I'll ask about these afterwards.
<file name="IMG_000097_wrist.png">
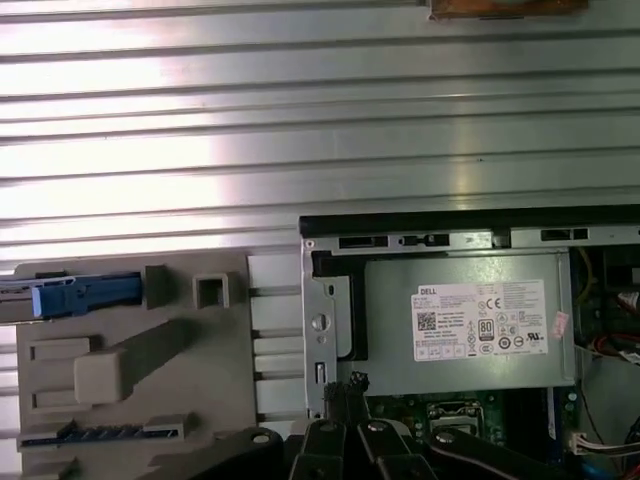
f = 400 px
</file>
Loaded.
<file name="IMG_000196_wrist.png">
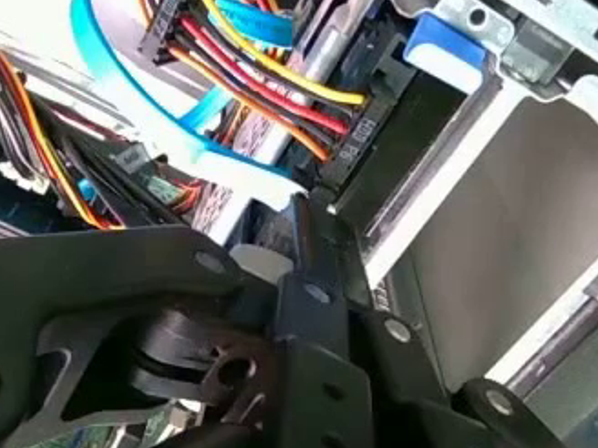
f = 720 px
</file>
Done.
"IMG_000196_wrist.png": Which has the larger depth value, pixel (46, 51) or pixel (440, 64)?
Pixel (46, 51)
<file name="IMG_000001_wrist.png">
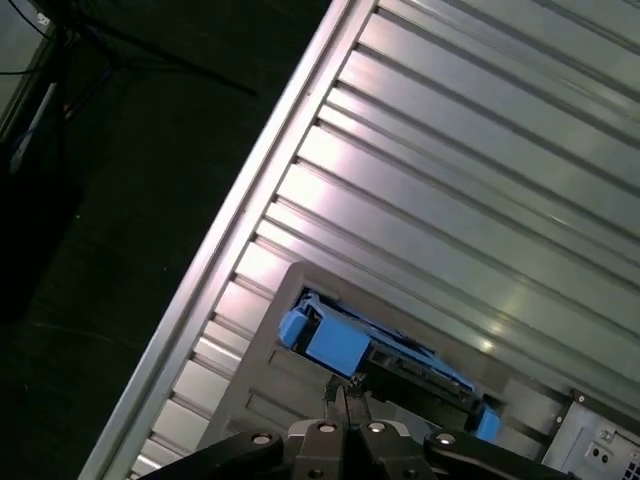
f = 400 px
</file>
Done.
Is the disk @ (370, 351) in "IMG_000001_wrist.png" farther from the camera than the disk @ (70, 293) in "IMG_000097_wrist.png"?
Nope
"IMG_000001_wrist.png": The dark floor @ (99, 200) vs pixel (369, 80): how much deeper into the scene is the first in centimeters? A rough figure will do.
79cm
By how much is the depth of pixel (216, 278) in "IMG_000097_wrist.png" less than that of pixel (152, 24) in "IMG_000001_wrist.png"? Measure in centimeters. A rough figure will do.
83cm
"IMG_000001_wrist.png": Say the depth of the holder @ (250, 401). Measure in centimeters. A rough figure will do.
33cm
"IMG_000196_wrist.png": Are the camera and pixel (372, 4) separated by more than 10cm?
Yep
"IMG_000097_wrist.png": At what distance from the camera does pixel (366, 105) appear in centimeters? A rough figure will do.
38cm
